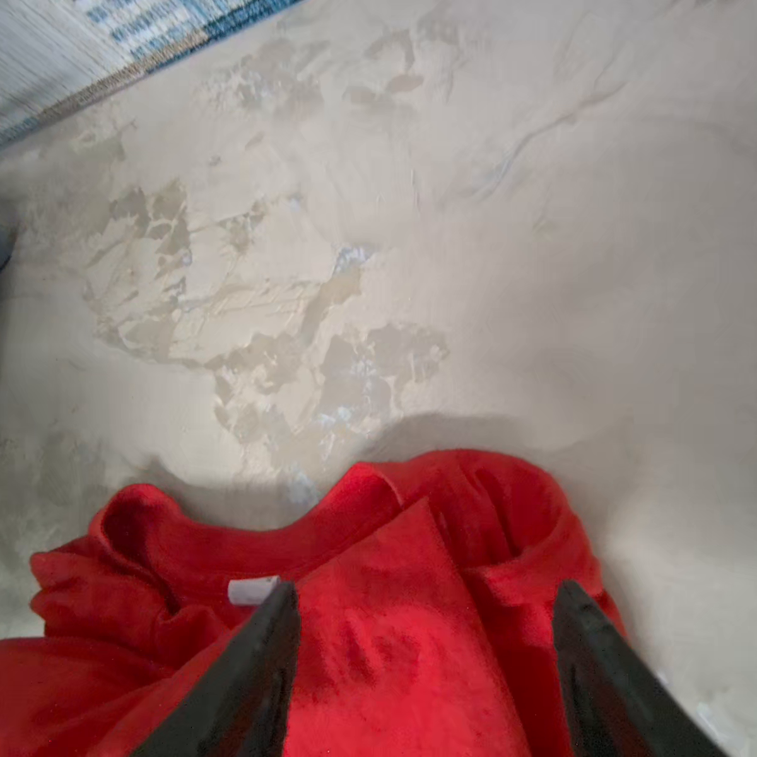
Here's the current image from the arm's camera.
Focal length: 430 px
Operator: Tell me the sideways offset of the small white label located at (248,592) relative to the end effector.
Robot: Left 7.5 centimeters
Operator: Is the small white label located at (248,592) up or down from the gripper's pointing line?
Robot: Down
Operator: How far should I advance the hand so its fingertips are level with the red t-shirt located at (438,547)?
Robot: 3.5 centimeters
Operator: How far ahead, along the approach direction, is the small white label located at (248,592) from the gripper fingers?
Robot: 6.5 centimeters
